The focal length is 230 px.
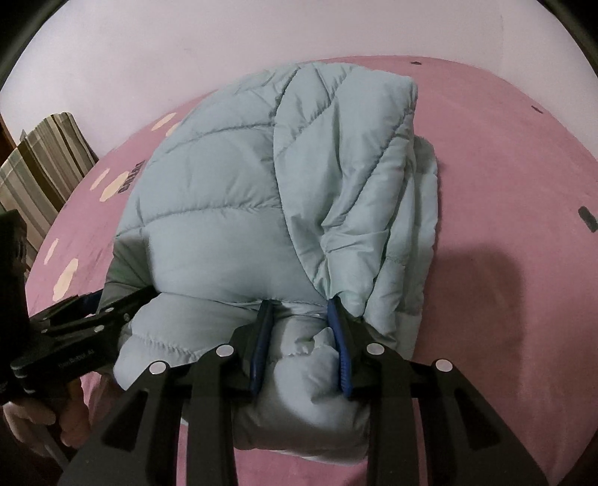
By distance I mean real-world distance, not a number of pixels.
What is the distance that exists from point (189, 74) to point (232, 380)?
78.1 centimetres

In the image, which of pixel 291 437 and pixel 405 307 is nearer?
pixel 291 437

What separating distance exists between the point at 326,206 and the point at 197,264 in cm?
7.4

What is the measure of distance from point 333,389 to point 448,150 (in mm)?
245

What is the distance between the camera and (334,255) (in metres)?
0.114

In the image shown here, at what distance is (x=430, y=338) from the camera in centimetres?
10.8

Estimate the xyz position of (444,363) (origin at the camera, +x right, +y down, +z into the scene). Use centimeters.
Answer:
(5.4, 4.2, 6.7)

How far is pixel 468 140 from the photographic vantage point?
19.3 cm

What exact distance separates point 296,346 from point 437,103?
376 mm

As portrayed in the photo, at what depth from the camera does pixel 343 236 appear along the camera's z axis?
0.349 feet

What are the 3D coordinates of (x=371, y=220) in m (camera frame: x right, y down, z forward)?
(0.032, -0.014, 0.099)

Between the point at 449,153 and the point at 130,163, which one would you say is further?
the point at 130,163

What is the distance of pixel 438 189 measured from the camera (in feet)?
0.538

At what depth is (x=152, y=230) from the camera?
0.127 metres

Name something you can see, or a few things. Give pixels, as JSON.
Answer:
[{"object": "striped cushion", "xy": [45, 157]}, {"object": "pale wall", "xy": [224, 45]}]

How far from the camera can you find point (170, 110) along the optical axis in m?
0.571

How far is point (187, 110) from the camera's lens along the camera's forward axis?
1.618ft
